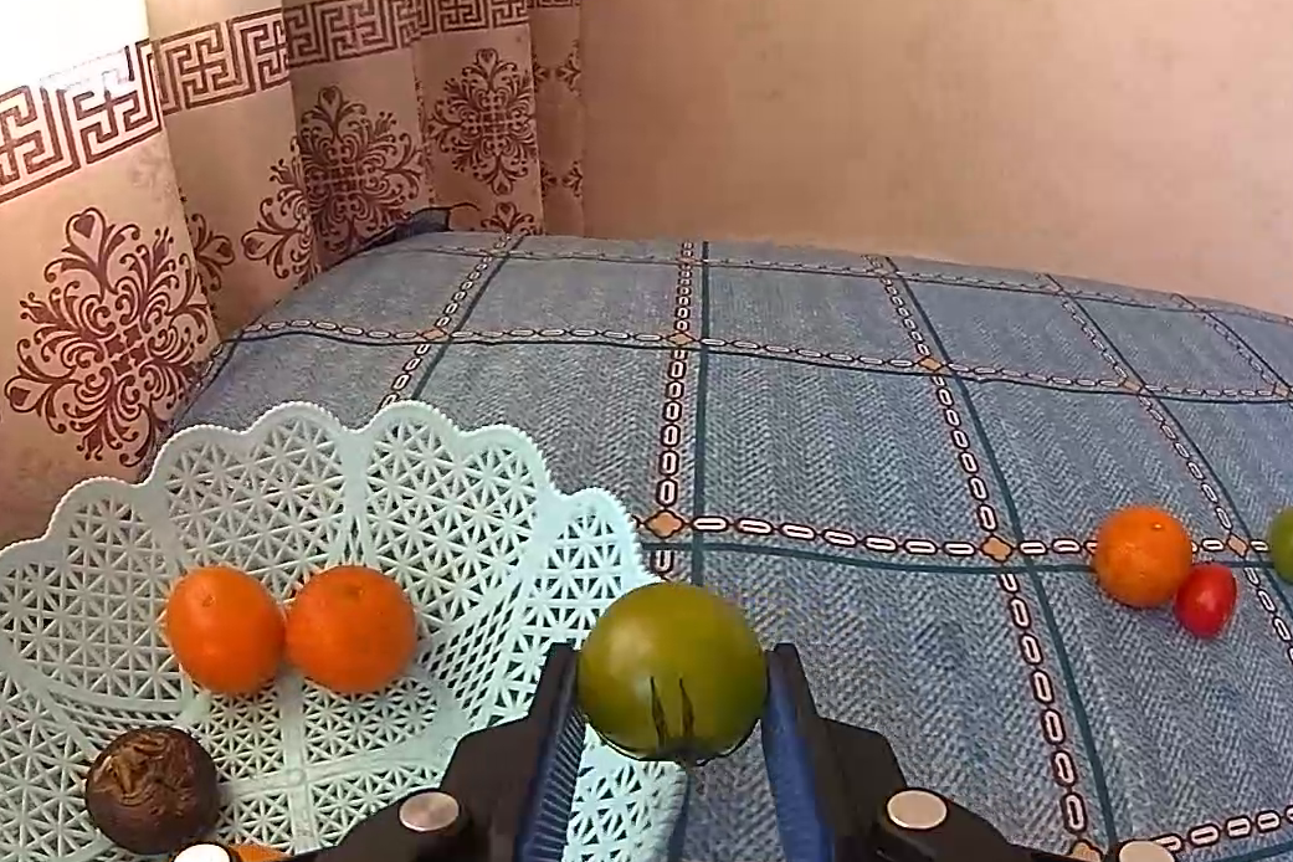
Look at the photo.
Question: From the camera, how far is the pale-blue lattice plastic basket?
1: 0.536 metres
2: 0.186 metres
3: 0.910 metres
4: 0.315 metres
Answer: 2

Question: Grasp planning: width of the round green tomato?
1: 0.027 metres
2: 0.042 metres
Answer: 1

